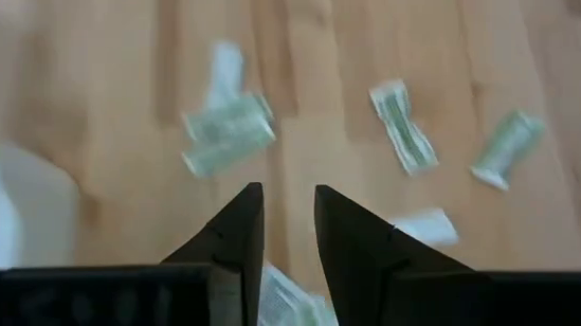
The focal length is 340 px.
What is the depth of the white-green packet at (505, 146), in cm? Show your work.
True span ~ 2.3 cm
Edges: (490, 137), (522, 157)
Apparent span = sqrt((522 - 490)**2 + (157 - 137)**2) = 38 px
Depth = focal length * true span / apparent span = 340 * 2.3 / 38 = 20.6 cm
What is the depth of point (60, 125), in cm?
23.8
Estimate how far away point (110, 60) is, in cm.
24.8
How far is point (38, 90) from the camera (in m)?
0.245
